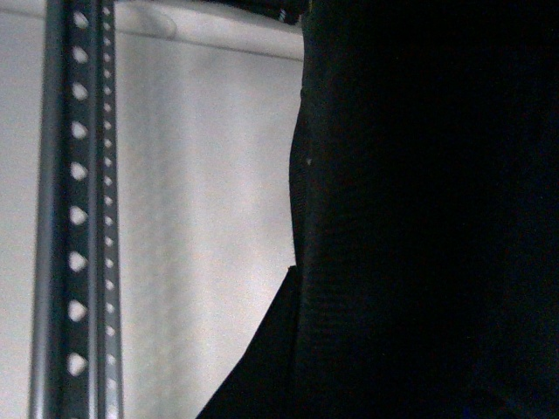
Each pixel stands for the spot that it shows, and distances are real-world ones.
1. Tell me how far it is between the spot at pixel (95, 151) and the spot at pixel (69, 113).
about 4.5 centimeters
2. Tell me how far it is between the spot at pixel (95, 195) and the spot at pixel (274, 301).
about 35.0 centimeters
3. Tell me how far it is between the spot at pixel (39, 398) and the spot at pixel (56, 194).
about 17.9 centimeters
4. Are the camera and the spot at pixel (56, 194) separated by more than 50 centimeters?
no
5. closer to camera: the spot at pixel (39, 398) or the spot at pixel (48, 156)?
the spot at pixel (39, 398)
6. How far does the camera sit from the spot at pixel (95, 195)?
about 37.1 centimeters
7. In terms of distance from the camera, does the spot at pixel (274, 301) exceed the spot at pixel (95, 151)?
no
